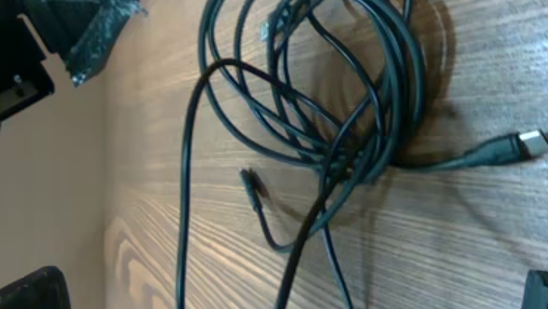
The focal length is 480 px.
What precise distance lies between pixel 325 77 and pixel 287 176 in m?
0.070

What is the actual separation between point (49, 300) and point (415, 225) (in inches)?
5.73

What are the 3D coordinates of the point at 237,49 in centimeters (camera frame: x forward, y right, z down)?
(33.7, -2.6, -7.5)

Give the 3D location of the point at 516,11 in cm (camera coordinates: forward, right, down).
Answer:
(15.1, 8.1, -4.8)

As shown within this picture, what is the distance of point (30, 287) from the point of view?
0.284 ft

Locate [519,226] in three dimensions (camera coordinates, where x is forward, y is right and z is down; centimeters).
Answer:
(15.6, 8.1, 2.4)

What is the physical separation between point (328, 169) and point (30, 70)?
0.582 feet

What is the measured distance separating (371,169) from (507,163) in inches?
2.41

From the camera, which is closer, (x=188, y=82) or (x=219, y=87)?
(x=219, y=87)

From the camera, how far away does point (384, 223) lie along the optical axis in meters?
0.215

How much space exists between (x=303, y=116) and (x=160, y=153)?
12.49 inches

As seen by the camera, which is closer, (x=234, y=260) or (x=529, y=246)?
(x=529, y=246)

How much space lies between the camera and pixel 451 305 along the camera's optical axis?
184 millimetres

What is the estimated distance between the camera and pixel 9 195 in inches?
32.26

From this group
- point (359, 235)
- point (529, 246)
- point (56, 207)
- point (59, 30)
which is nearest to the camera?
point (529, 246)

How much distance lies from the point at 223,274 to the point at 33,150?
1.913 feet

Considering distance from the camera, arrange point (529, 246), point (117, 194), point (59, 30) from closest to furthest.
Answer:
point (529, 246), point (59, 30), point (117, 194)

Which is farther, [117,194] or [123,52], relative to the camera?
[117,194]

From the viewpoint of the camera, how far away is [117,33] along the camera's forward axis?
0.246 meters

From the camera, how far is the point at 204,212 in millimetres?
425

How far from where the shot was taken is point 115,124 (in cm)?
78.6

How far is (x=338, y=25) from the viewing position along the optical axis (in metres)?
0.239

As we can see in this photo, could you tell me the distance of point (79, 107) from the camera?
85.9 centimetres
